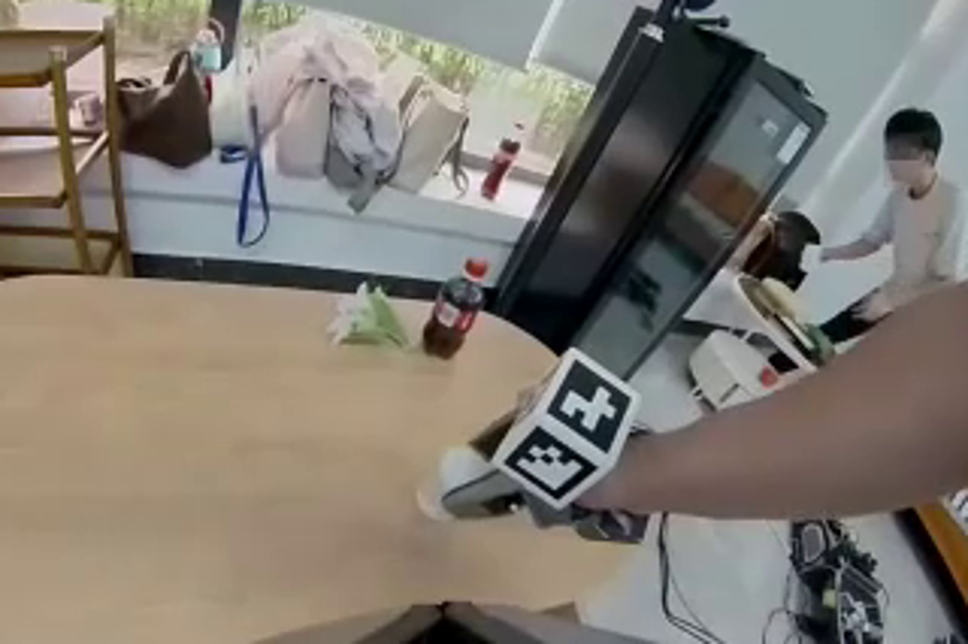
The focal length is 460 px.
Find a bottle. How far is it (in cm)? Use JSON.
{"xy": [461, 297], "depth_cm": 59.5}
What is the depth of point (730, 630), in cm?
101.0
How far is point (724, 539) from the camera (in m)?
1.228
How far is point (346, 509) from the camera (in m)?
0.463
